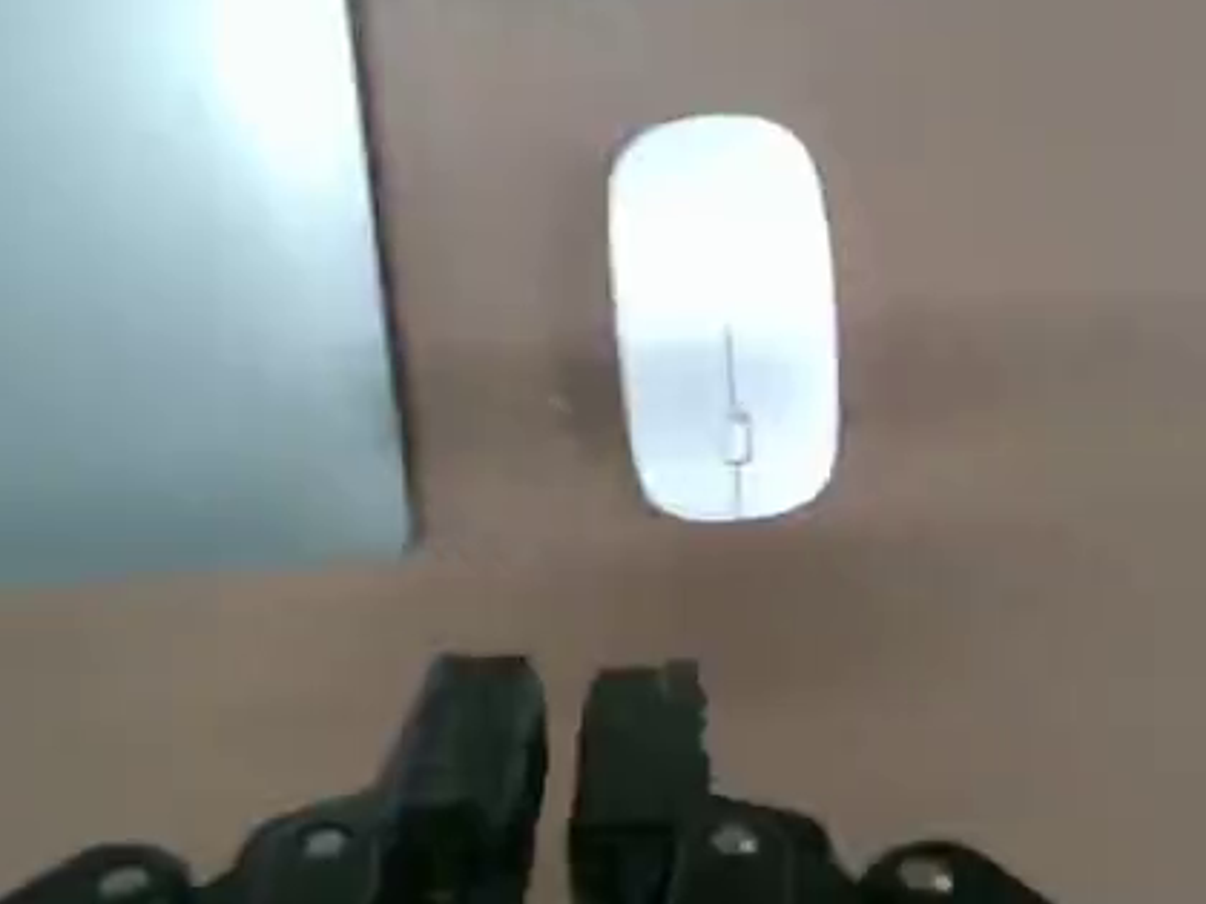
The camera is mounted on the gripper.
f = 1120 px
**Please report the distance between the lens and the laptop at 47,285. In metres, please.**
About 0.306 metres

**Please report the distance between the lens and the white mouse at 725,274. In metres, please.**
About 0.299 metres

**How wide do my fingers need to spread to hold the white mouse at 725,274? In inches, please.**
About 2.3 inches

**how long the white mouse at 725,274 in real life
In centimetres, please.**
About 11.1 centimetres

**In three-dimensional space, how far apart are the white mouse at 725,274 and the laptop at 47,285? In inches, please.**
About 7.4 inches

